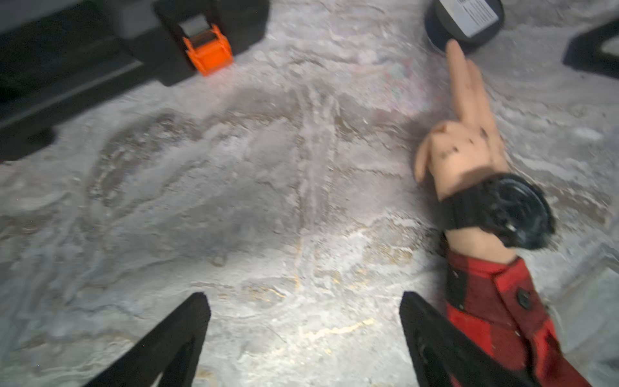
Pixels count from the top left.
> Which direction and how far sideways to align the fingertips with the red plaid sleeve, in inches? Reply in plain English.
Measured sideways from the fingers, the position of the red plaid sleeve is 5.6 in to the right.
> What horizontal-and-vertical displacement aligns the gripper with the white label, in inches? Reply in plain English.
The sideways and vertical offset from the gripper's axis to the white label is 7.4 in to the right and 5.4 in up.
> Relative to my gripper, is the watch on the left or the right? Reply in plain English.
The watch lies to the gripper's right.
